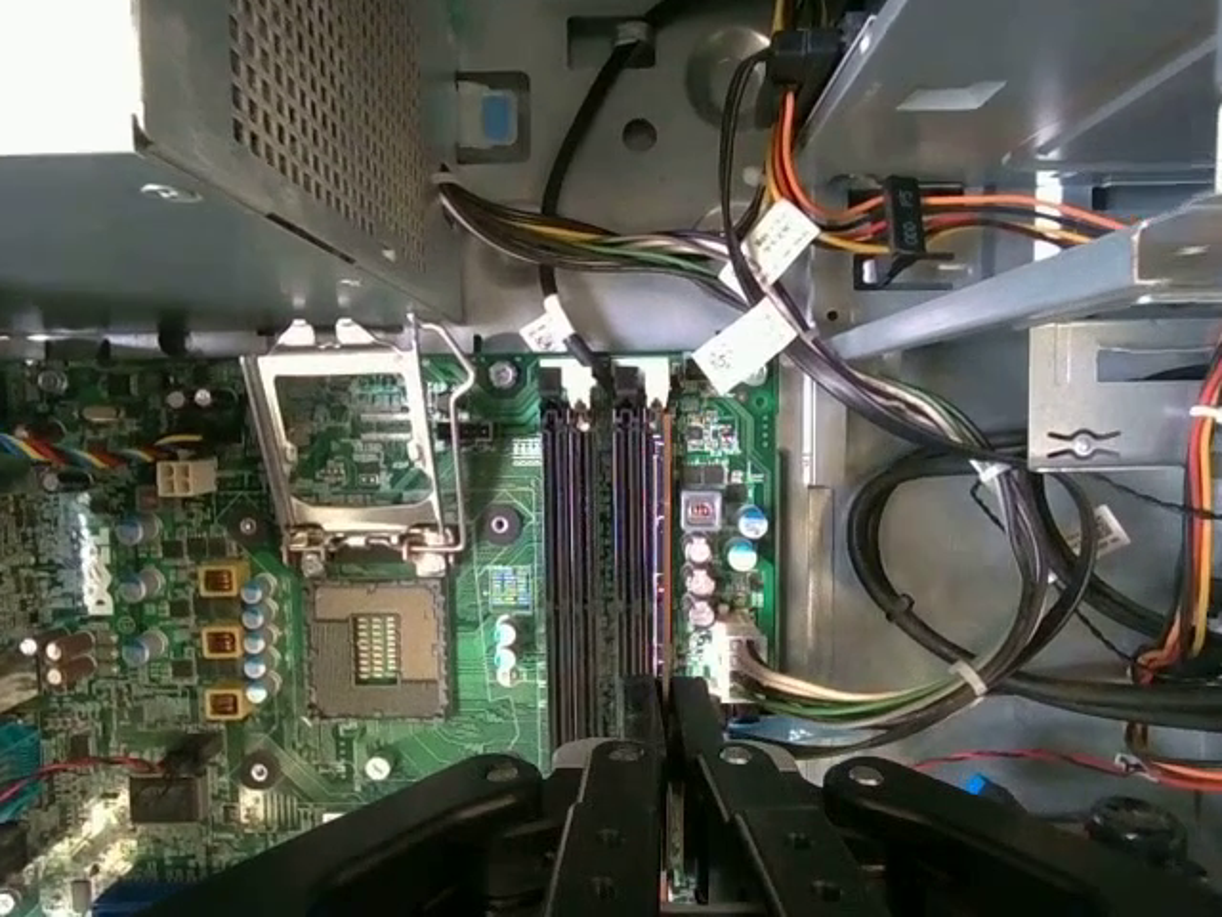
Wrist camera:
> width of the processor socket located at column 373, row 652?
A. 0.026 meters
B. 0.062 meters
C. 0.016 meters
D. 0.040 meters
D
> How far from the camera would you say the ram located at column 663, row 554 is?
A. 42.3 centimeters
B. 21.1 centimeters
B
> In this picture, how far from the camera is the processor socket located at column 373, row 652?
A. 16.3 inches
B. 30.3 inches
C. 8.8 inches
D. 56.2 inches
C
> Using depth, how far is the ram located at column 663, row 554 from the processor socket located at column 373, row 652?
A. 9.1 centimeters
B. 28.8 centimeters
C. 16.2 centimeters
A
